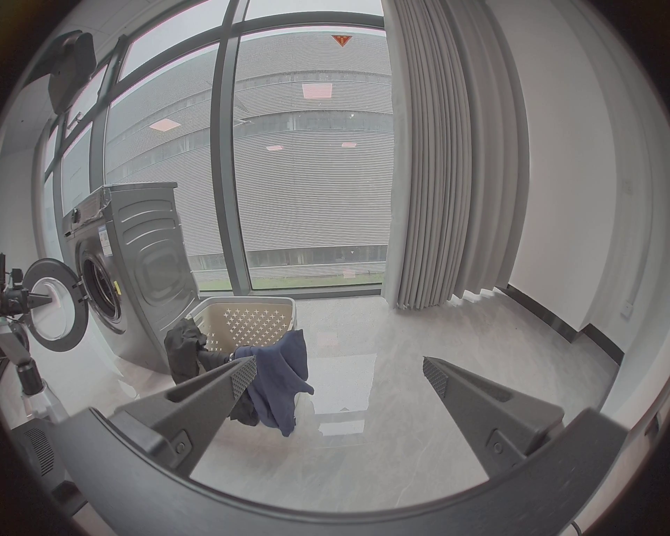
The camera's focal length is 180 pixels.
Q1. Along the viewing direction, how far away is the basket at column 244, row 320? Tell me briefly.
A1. Somewhere near 64.8 cm.

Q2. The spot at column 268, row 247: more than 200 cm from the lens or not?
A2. No.

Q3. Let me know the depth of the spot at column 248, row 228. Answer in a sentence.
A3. Its depth is about 113.4 cm.

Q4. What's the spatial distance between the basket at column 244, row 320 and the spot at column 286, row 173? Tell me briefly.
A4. Just about 86.9 cm.

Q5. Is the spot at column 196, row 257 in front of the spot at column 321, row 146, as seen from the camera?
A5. No.

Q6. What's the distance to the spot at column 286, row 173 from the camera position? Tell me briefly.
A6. 101.8 cm, roughly.

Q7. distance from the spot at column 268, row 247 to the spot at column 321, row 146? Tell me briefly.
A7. ~73.7 cm

